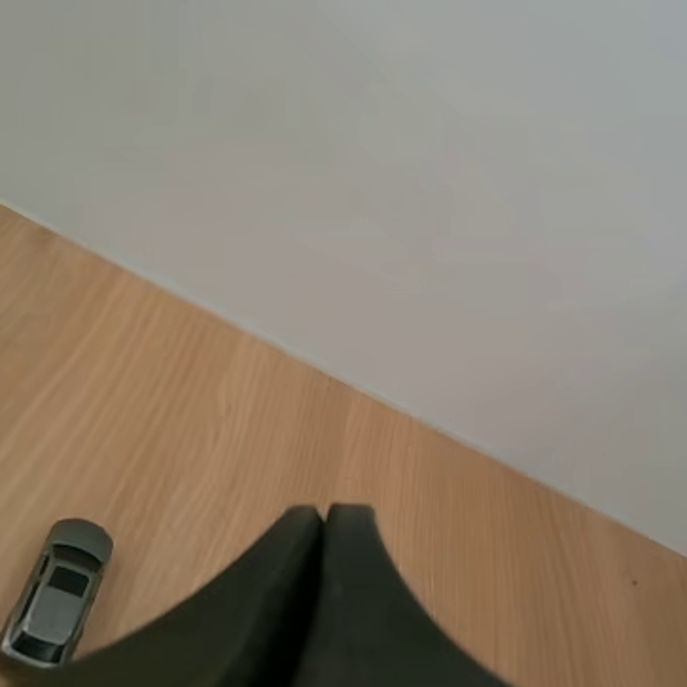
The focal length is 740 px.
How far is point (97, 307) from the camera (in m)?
0.418
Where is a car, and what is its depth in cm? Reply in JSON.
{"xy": [42, 631], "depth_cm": 26.1}
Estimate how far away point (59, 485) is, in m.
0.328
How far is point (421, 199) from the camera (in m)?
0.423
